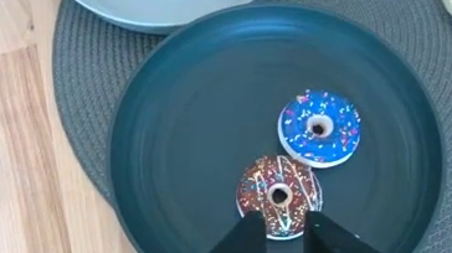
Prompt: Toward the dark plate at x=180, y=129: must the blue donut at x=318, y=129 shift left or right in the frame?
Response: Left

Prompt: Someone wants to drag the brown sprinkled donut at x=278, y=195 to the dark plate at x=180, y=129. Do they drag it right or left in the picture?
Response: Left

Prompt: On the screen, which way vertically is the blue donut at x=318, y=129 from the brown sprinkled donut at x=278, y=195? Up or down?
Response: Up

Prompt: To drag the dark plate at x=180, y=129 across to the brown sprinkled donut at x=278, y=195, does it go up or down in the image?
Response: Down

